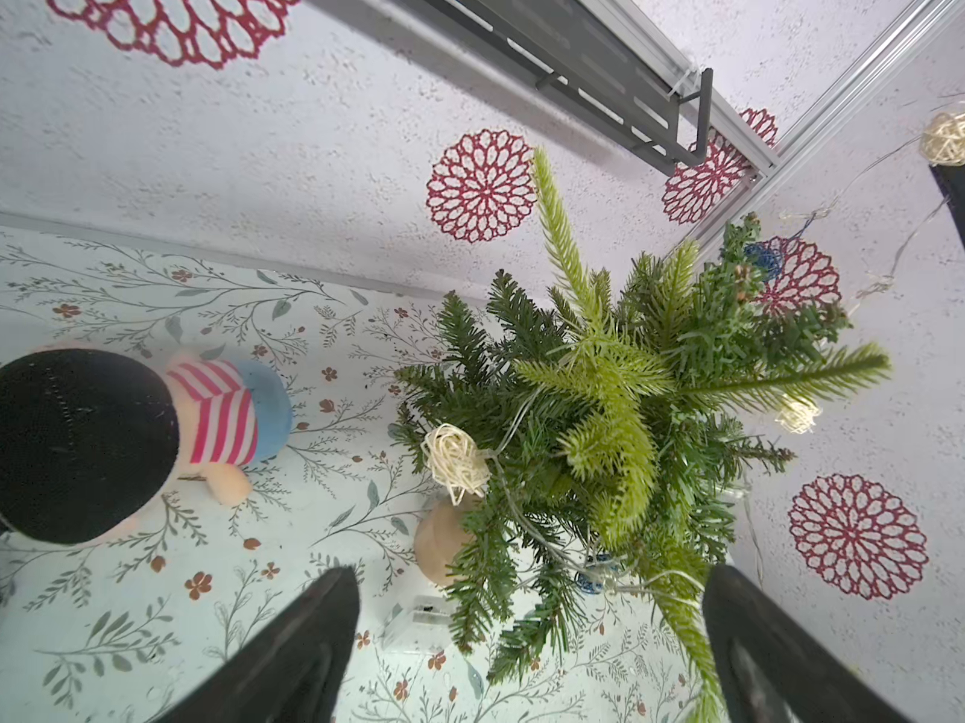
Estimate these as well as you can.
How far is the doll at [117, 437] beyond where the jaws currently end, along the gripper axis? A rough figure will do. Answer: 14 cm
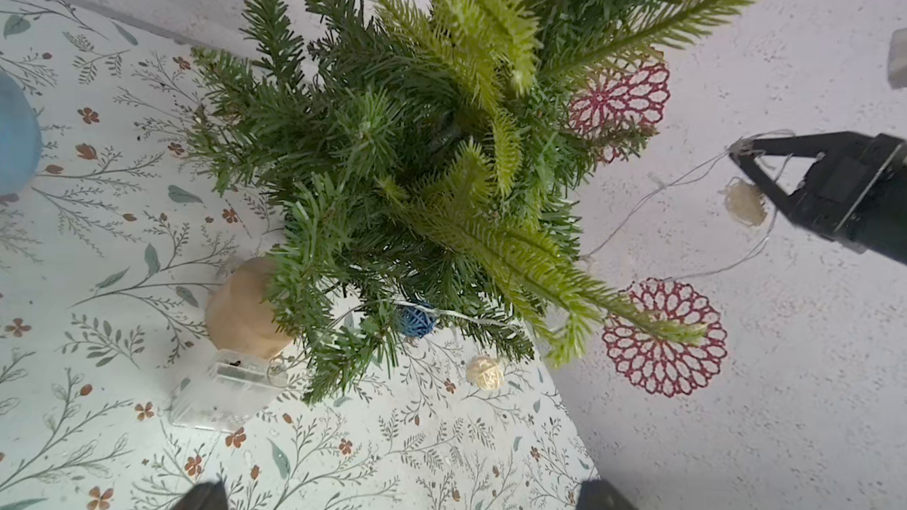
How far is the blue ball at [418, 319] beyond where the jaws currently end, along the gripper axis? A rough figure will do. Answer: 20 cm
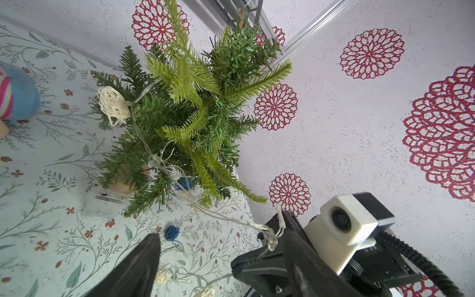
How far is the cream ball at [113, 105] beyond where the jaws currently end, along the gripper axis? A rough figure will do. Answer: 12 cm
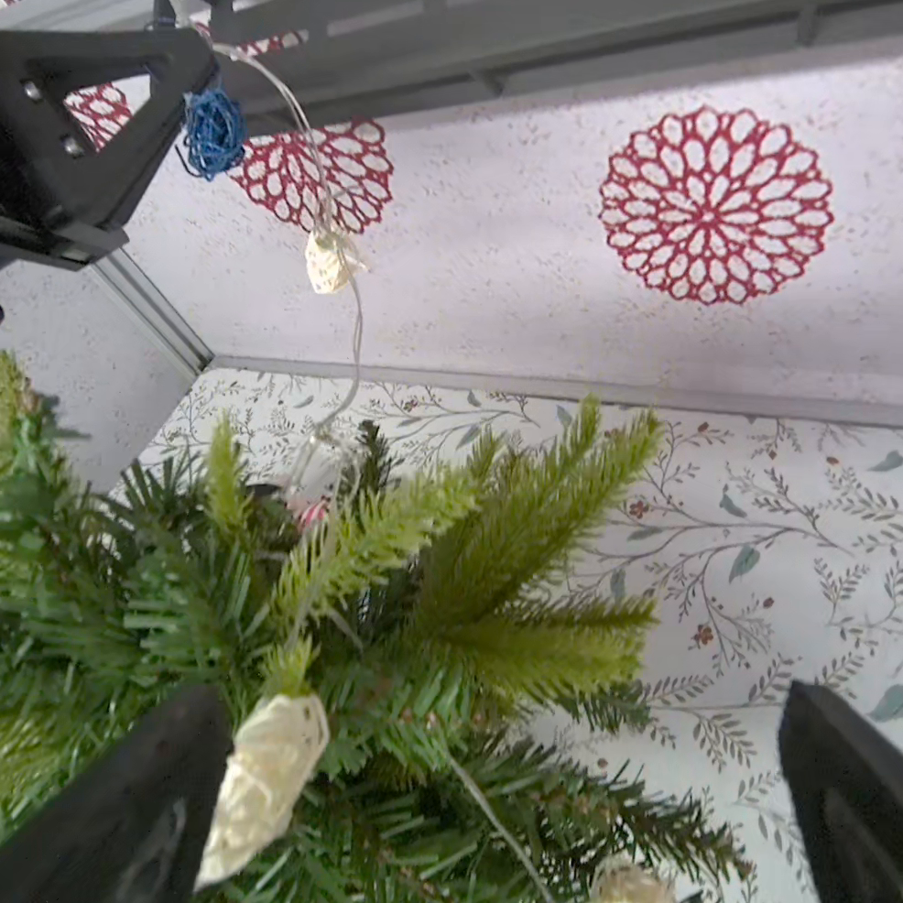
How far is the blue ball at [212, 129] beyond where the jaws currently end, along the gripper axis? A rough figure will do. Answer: 19 cm
